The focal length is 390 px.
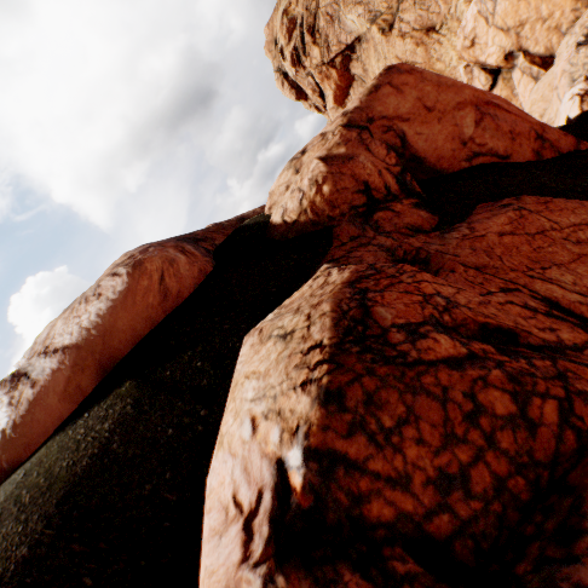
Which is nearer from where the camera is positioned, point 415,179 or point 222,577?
point 222,577

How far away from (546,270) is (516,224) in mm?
901

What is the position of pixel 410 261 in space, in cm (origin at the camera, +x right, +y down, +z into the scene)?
(162, -47, 550)

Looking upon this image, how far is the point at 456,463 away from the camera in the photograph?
266 centimetres

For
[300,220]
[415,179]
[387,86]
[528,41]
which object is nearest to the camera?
[300,220]

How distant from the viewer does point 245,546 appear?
2651 millimetres

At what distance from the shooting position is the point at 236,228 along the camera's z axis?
922 centimetres

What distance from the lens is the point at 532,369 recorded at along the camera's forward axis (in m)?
3.00

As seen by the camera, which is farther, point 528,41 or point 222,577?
point 528,41

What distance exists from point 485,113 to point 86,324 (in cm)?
882

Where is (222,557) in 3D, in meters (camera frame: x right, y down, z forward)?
(-0.50, 1.77, 2.72)

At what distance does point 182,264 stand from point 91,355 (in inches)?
83.7

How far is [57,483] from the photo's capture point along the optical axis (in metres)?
4.41

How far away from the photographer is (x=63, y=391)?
5632 mm

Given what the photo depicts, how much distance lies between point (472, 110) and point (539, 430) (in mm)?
7548

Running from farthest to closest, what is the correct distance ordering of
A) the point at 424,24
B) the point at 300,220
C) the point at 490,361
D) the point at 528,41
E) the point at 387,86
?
the point at 424,24, the point at 528,41, the point at 387,86, the point at 300,220, the point at 490,361

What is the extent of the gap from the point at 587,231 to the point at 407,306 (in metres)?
3.87

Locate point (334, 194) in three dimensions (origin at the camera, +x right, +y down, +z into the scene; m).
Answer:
(0.68, -1.74, 6.62)

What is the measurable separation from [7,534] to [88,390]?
1906mm

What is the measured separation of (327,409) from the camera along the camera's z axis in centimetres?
277

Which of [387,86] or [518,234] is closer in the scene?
[518,234]

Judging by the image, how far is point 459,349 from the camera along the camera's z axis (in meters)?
3.07

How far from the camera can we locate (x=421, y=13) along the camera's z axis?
28.5 meters
